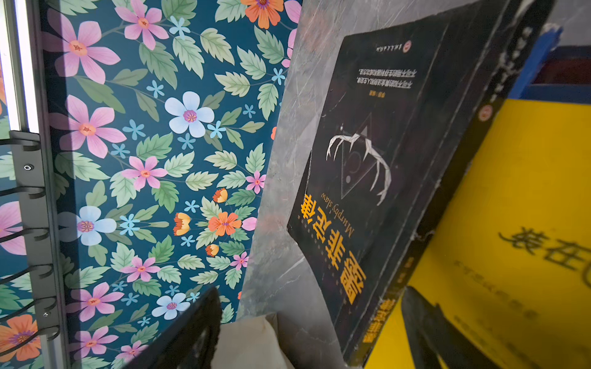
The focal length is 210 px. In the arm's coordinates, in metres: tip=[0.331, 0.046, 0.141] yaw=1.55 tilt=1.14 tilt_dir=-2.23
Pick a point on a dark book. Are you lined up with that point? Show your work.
Dark book: at (423, 77)
Where the gripper would land if lowered straight down: (389, 277)
Error right in the picture ≈ 0.026 m
Error up in the picture ≈ 0.105 m
Picture right, in the arm's axes = (cos(yaw), sin(yaw)) = (cos(1.55), sin(1.55)) = (0.021, 1.000)
Picture up, in the arm's axes = (-sin(yaw), cos(yaw)) = (-1.000, 0.021)
Move = error right × picture right + error up × picture up = 0.026 × (0.021, 1.000) + 0.105 × (-1.000, 0.021) = (-0.104, 0.028) m
Goal = tip + move = (0.331, 0.046) + (-0.104, 0.028) = (0.227, 0.074) m
Distance to move = √((-0.104)² + 0.028²) = 0.108 m
Lined up (within 0.02 m)? 0.108 ≥ 0.02, so no
